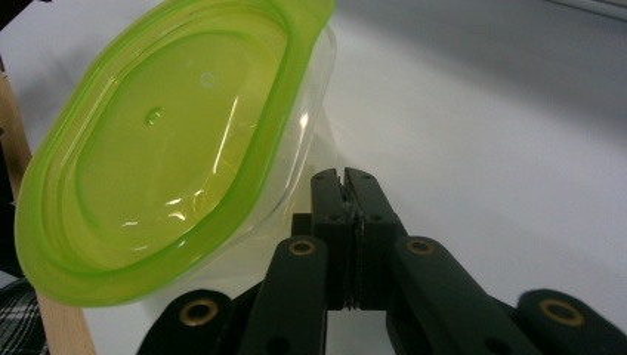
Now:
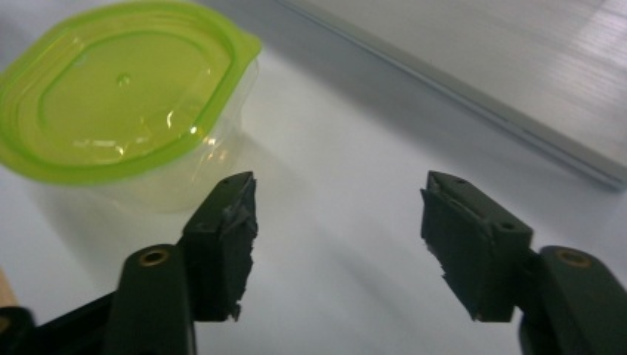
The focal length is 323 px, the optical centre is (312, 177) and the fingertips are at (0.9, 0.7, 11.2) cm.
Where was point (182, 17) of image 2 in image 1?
[218, 3]
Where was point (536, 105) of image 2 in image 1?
out of view
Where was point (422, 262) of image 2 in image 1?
out of view
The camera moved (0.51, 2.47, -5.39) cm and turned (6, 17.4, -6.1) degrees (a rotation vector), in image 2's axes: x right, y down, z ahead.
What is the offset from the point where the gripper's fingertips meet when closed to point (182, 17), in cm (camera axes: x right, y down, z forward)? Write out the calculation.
Same point in image 1: (218, 3)
Lens distortion: small
Without the rotation = (218, 3) rotated by (-6, -17.4, 6.1) degrees = (127, 10)
Disparity in x = 127 - 182 = -55 px
Pixels from centre = 127 - 312 = -185 px
Depth = (focal length * move right - pixels from centre * move ahead) / disparity = (323 * 0.51 - (-185) * (-5.39)) / (-55) = (164.73 - 997.15) / (-55) = -832.42 / (-55) = 15.1 cm
Right of the camera ~ -6.2 cm
Down from the camera ~ -7.6 cm
From the fingertips = (right, down, depth) - fingertips = (-6.2, -7.6, 15.1) - (0.9, 0.7, 11.2) = (-7.1, -8.3, 3.9) cm
Between the fingers? no
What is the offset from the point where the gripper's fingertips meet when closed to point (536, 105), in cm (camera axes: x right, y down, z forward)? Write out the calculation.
Same point in image 1: out of view, so can't triangulate
Depth ~ 17.4 cm
Right of the camera = (x - centre x) * depth / focal length = (536 - 312) * 17.4 / 323 = 12.1 cm
Down from the camera = (y - centre y) * depth / focal length = (105 - 177) * 17.4 / 323 = -3.9 cm
From the fingertips = (right, down, depth) - fingertips = (12.1, -3.9, 17.4) - (0.9, 0.7, 11.2) = (11.2, -4.6, 6.2) cm
Between the fingers? no
